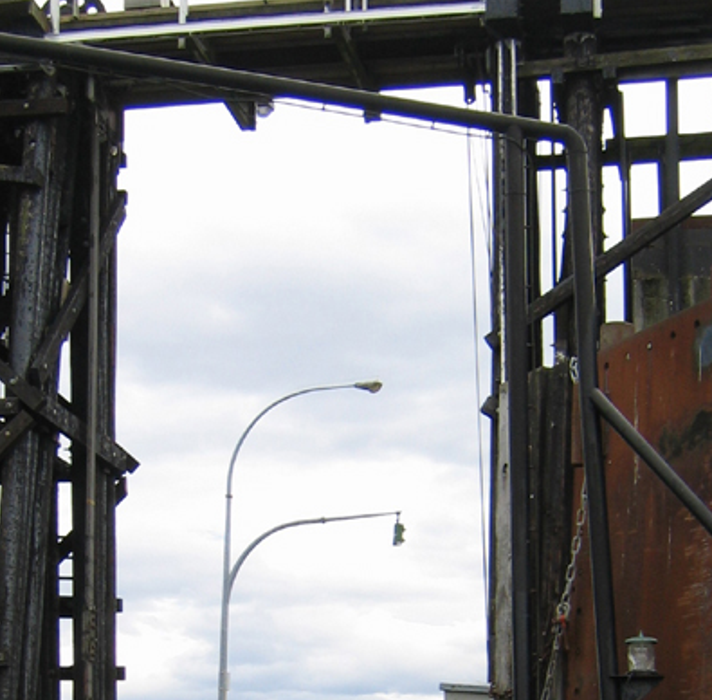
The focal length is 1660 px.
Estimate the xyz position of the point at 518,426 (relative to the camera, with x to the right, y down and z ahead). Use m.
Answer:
(1.11, 0.53, 11.49)

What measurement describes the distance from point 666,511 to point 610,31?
9.76 metres

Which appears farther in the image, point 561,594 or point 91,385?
point 91,385

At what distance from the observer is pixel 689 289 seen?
18.2 metres

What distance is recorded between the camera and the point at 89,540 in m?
22.2

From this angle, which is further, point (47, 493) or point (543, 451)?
point (47, 493)

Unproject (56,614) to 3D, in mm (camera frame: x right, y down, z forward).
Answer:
(-4177, 3686, 22774)

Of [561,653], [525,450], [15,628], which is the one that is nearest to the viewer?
[525,450]

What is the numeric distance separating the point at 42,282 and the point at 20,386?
1.54 metres

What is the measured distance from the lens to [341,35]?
21674mm

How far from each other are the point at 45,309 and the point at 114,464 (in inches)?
112

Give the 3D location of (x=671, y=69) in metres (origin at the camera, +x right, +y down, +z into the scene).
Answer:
(3.86, -3.43, 20.92)

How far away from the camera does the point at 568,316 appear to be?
19.9 m

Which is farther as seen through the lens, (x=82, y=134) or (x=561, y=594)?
(x=82, y=134)

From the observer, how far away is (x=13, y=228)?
22334 millimetres

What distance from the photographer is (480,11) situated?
70.1 feet

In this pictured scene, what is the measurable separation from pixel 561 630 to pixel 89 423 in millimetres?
9564

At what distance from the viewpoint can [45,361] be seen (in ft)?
70.5

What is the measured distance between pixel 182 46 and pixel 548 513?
920 centimetres

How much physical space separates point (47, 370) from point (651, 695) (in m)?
10.8

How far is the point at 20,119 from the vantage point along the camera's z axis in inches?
879

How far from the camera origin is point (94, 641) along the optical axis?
72.4 ft

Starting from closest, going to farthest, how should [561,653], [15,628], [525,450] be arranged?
[525,450] → [561,653] → [15,628]
